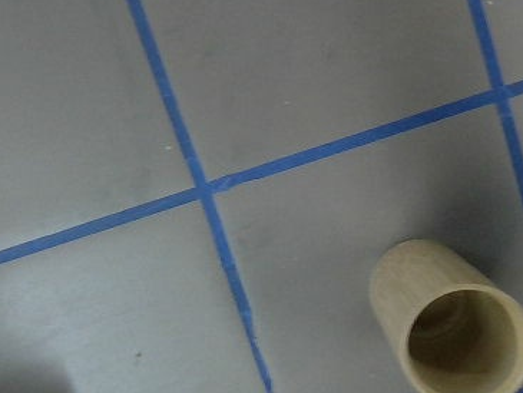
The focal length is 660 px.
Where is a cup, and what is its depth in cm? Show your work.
Location: (460, 336)
Edge pixels: (373, 272), (518, 386)
Apparent size = sqrt((518 - 373)**2 + (386 - 272)**2) = 184 px
Real size ~ 13.1 cm
Depth = focal length * real size / apparent size = 660 * 13.1 / 184 = 47.0 cm
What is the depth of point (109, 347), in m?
0.53
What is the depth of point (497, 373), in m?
0.41
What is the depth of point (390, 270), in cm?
46.9
